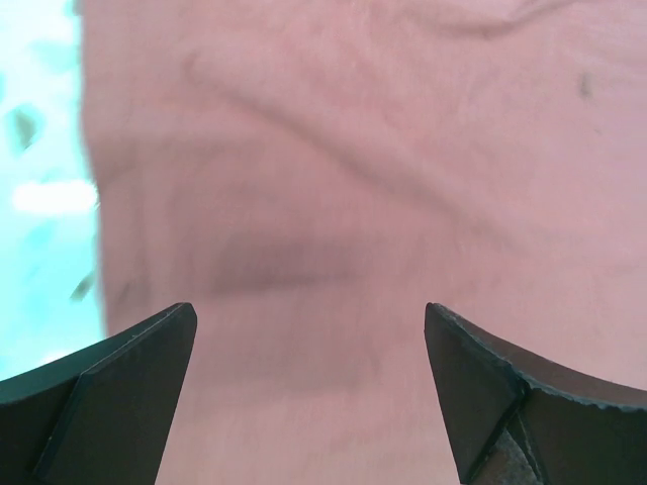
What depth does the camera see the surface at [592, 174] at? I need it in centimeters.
Approx. 25.0 centimeters.
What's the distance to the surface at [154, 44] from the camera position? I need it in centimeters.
Approx. 18.7 centimeters.
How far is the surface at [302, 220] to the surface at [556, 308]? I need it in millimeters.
Approx. 178 millimeters.
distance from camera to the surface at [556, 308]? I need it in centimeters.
Approx. 25.8 centimeters.
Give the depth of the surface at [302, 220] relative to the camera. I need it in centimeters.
Approx. 21.4 centimeters.
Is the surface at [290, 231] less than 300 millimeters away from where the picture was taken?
Yes.
